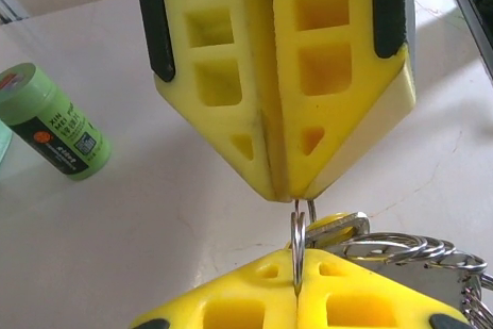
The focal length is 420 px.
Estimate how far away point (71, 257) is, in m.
0.337
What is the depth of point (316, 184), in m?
0.088
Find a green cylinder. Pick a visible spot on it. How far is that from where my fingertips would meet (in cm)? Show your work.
Where the fingertips would meet: at (299, 273), depth ~ 9.4 cm
Green cylinder: at (48, 124), depth ~ 34.6 cm
Ahead = object depth - fingertip depth = 34.6 - 9.4 = 25.2 cm
Right of the fingertips ~ -20.6 cm
Down from the fingertips ~ -2.9 cm
Straight-line distance = sqrt(ahead**2 + right**2 + down**2) = sqrt(25.2**2 + (-20.6)**2 + (-2.9)**2) = 32.7 cm
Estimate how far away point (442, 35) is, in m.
0.394
